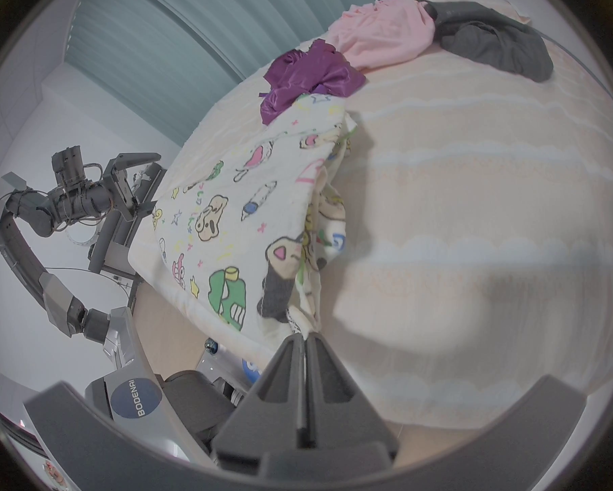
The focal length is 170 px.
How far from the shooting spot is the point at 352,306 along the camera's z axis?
0.102m

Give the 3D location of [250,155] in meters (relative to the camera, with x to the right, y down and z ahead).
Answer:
(-0.055, -0.089, 0.157)

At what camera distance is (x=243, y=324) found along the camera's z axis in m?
0.098

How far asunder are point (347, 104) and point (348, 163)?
0.115m

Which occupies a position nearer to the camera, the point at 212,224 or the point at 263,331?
the point at 263,331

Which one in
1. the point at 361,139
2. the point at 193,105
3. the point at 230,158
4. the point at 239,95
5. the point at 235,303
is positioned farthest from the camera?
the point at 193,105

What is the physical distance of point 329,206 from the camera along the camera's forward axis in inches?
3.90

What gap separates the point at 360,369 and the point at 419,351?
34 millimetres

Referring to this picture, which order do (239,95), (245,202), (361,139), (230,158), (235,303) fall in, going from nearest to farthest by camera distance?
(235,303) → (245,202) → (361,139) → (230,158) → (239,95)

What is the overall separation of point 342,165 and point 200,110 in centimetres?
230.5

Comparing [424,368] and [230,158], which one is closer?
[424,368]

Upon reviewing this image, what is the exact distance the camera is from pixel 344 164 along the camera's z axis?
14.6 centimetres

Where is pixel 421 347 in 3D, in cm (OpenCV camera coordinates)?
(6.1, 5.4, 7.5)

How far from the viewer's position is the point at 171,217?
18.7 centimetres

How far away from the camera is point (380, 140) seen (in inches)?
5.37

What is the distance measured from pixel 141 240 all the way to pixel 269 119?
2.445 ft

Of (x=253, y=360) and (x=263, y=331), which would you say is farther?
(x=253, y=360)

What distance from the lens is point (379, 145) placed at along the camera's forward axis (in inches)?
5.31

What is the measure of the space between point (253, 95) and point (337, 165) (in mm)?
596

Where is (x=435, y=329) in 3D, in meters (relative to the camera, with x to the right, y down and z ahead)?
(0.068, 0.044, 0.074)

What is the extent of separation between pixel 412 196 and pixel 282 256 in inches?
3.70

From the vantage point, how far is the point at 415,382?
6.9 cm

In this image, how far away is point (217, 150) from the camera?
1.223ft
